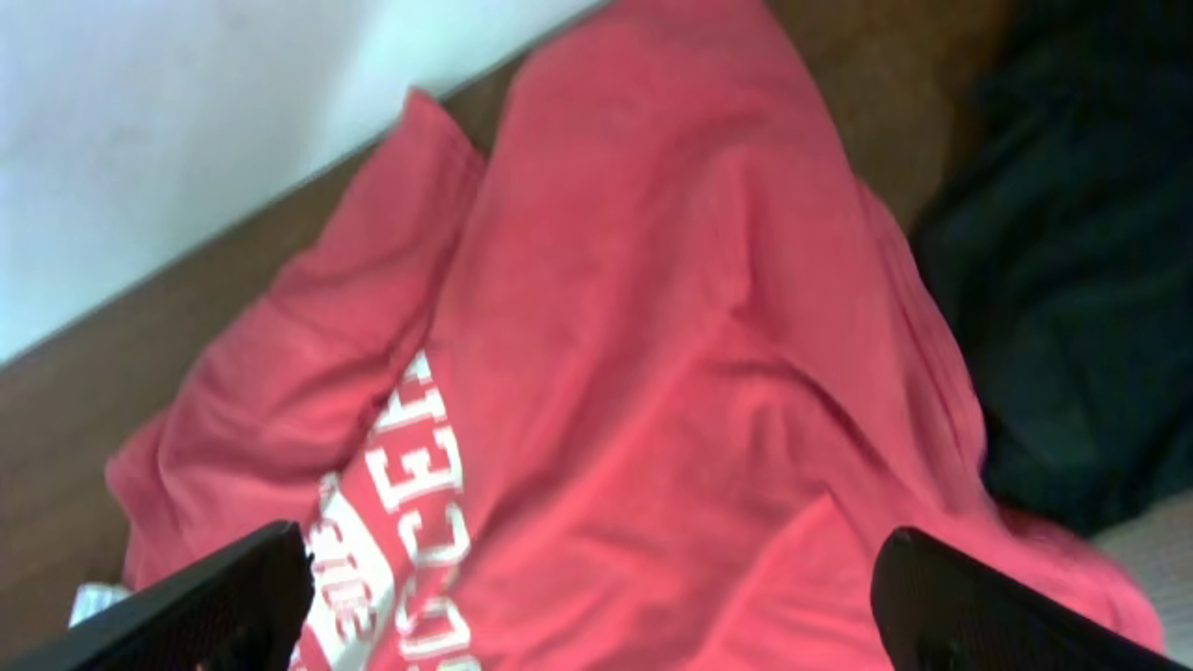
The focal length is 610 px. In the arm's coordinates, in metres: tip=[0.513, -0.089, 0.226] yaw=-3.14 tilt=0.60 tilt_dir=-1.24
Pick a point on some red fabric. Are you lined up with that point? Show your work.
Red fabric: pixel (681, 416)
Spot straight below the gripper: (688, 456)
Gap right in the picture ≈ -0.003 m
Gap up in the picture ≈ 0.021 m
Picture right, in the arm's axes = (cos(yaw), sin(yaw)) = (cos(-3.14), sin(-3.14)) = (-1.000, -0.002)
Picture up, in the arm's axes = (-sin(yaw), cos(yaw)) = (0.002, -1.000)
Move = gap right · picture right + gap up · picture up = -0.003 · (-1.000, -0.002) + 0.021 · (0.002, -1.000) = (0.003, -0.021) m
Goal = tip + move = (0.513, -0.089) + (0.003, -0.021) = (0.516, -0.110) m
Length of the move = √(0.003² + (-0.021)²) = 0.021 m
Lined up (within 0.02 m)? 0.021 ≥ 0.02, so no
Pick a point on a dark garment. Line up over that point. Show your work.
Dark garment: pixel (1054, 233)
Spot straight below the gripper: (688, 456)
Gap right in the picture ≈ 0.173 m
Gap up in the picture ≈ 0.107 m
Picture right, in the arm's axes = (cos(yaw), sin(yaw)) = (cos(-3.14), sin(-3.14)) = (-1.000, -0.002)
Picture up, in the arm's axes = (-sin(yaw), cos(yaw)) = (0.002, -1.000)
Move = gap right · picture right + gap up · picture up = 0.173 · (-1.000, -0.002) + 0.107 · (0.002, -1.000) = (-0.173, -0.107) m
Goal = tip + move = (0.513, -0.089) + (-0.173, -0.107) = (0.340, -0.196) m
Length of the move = √((-0.173)² + (-0.107)²) = 0.203 m
Lined up to begin with (within 0.02 m)? 0.203 ≥ 0.02, so no
